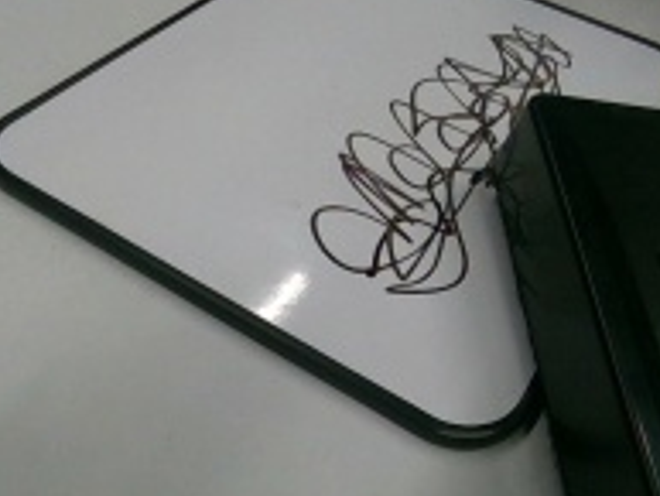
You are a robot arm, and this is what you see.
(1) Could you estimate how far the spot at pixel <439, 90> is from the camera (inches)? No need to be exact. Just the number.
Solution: 10
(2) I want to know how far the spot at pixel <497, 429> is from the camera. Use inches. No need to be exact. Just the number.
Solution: 6
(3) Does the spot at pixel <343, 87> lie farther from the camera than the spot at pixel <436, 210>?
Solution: Yep
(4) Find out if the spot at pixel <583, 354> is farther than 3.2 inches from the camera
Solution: Yep
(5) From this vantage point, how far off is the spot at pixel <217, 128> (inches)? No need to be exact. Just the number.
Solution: 9
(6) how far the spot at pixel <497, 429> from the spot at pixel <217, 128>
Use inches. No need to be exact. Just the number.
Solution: 5
